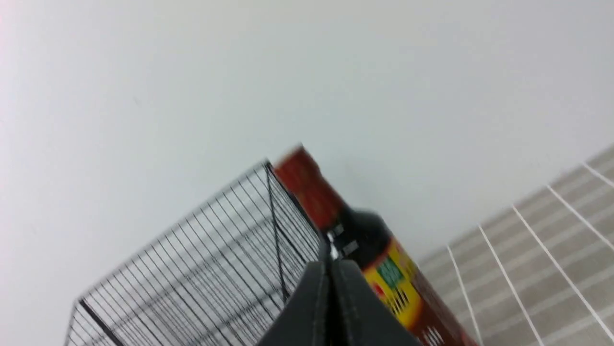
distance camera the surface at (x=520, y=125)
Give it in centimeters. 52.9
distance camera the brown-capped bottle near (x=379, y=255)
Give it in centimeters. 34.2
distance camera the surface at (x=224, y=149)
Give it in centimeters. 57.0
